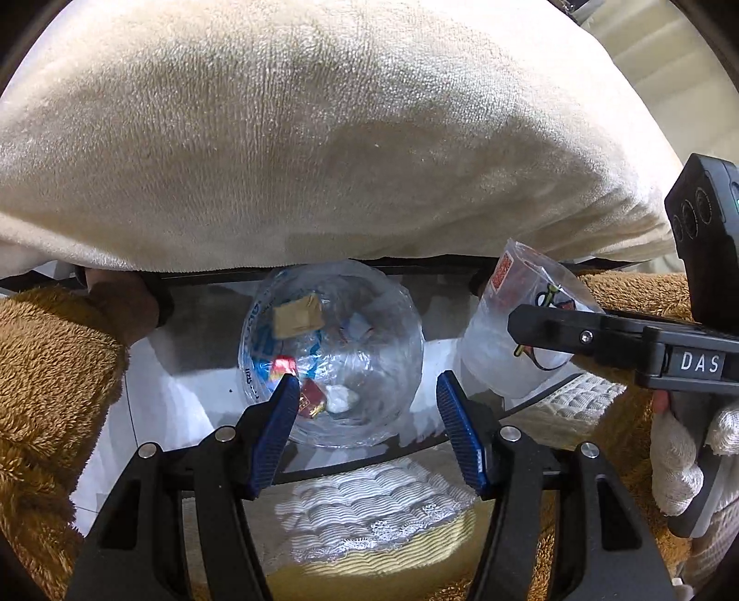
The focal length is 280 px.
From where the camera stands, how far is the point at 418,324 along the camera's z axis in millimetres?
378

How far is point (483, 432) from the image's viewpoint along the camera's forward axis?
0.08 metres

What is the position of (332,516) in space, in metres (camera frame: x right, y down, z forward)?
(-0.043, 0.230, 0.254)

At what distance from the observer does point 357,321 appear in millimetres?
471

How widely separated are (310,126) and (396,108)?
0.097ft

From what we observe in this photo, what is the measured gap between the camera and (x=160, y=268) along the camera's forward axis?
0.456 feet

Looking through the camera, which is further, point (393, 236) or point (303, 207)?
point (393, 236)

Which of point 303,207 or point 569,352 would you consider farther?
point 303,207

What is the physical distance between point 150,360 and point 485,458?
0.53 meters

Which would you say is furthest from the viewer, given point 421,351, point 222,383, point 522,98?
point 222,383

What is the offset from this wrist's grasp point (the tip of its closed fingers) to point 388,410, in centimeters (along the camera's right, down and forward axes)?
(2.4, 10.6, 24.8)

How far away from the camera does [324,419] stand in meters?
0.41

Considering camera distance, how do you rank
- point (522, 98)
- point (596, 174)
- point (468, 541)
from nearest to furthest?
1. point (522, 98)
2. point (596, 174)
3. point (468, 541)

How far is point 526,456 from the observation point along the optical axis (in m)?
0.06

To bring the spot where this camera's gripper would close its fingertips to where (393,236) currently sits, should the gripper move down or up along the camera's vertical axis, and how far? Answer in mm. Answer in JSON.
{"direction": "up", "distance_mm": 79}

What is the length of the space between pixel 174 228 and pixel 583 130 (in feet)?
0.70

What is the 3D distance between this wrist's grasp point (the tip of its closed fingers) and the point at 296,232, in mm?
87

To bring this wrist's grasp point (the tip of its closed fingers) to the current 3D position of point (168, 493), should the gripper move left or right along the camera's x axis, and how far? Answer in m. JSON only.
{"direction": "left", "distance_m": 0.057}

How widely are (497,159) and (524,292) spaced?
0.07 m

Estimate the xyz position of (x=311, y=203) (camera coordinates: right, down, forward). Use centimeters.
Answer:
(-2.7, -4.8, 12.1)

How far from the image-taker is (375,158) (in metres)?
0.10

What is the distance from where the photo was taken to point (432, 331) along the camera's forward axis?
56.4 centimetres

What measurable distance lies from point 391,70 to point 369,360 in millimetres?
438

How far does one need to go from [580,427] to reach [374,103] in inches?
21.06

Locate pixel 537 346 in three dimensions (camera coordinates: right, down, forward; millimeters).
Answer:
(73, 17, 110)

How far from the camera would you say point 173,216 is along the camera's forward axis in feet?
0.33
